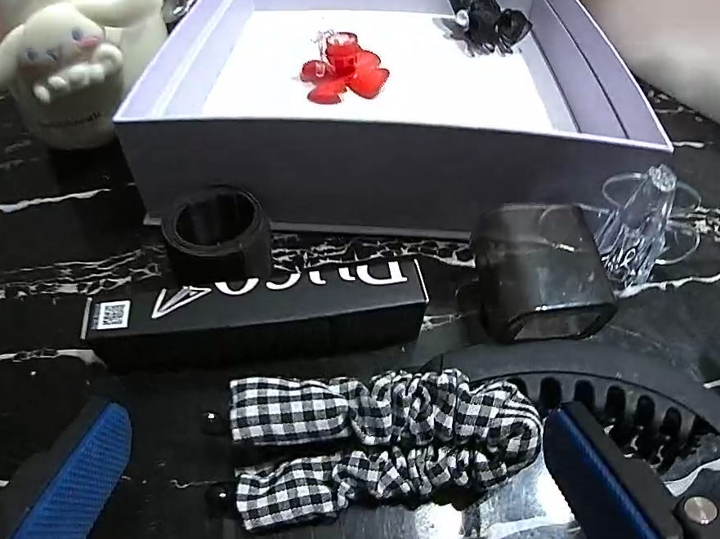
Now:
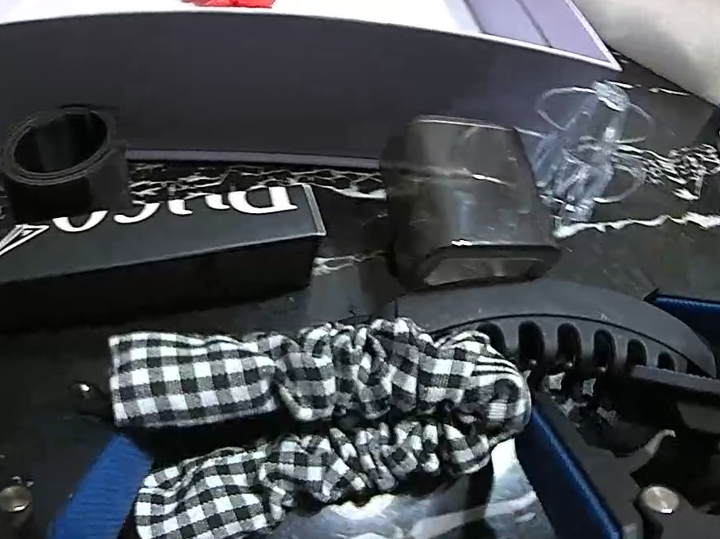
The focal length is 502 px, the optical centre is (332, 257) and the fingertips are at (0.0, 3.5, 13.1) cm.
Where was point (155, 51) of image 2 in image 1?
[287, 146]
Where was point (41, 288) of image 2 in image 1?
[203, 337]
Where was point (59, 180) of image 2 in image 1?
[219, 252]
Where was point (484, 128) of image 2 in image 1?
[557, 209]
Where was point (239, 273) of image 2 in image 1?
[360, 329]
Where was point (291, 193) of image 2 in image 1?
[403, 266]
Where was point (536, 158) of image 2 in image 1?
[604, 229]
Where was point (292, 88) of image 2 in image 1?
[402, 178]
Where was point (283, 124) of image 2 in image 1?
[394, 202]
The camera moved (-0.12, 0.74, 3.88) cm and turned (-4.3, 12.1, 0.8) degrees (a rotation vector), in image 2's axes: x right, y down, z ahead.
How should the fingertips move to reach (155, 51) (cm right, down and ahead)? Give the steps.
Same point in image 1: (287, 146)
Lens distortion: too large to triangulate
Estimated depth ≈ 13.3 cm
Right of the camera ≈ -5.2 cm
Down from the camera ≈ -6.1 cm
Offset = (right, down, depth) - fingertips = (-5.2, -6.1, 13.3) - (0.0, 3.5, 13.1) = (-5.2, -9.6, 0.2) cm
Between the fingers? no
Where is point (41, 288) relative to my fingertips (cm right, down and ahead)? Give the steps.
Same point in image 1: (203, 337)
Lens distortion: too large to triangulate
Estimated depth ≈ 11.2 cm
Right of the camera ≈ -7.4 cm
Down from the camera ≈ 0.8 cm
Offset = (right, down, depth) - fingertips = (-7.4, 0.8, 11.2) - (0.0, 3.5, 13.1) = (-7.4, -2.7, -1.9) cm
Between the fingers? no
